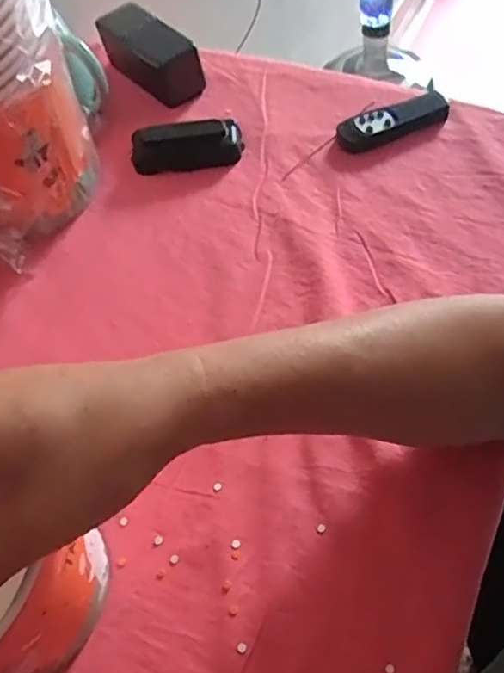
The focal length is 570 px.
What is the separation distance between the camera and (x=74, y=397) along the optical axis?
0.750 ft

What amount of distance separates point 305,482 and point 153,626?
13.5 centimetres

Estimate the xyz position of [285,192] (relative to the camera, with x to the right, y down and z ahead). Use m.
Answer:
(0.033, -0.135, 0.561)

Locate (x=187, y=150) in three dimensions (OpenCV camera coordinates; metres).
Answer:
(-0.061, -0.181, 0.596)

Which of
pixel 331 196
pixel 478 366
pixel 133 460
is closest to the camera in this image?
pixel 133 460

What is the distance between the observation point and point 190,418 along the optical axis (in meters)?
0.24

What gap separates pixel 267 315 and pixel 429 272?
0.14 metres

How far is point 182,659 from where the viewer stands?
0.34m

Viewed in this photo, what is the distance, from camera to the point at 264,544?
372mm

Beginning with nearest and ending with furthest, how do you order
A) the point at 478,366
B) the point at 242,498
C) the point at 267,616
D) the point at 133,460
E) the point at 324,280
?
1. the point at 133,460
2. the point at 478,366
3. the point at 267,616
4. the point at 242,498
5. the point at 324,280

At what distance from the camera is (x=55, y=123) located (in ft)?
1.75

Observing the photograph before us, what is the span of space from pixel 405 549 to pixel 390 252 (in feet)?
0.83

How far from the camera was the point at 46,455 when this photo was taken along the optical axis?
0.22 m

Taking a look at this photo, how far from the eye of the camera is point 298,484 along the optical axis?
39.3 cm

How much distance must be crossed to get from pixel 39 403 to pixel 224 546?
0.661 ft

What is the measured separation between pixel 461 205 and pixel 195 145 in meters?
0.26

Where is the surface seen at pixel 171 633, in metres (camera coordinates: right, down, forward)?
(-0.051, 0.188, 0.351)

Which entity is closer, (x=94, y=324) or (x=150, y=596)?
(x=150, y=596)

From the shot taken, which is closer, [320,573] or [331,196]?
[320,573]

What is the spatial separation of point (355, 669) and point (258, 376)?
0.665ft

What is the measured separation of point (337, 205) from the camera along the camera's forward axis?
0.54 metres

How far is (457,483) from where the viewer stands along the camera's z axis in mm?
377
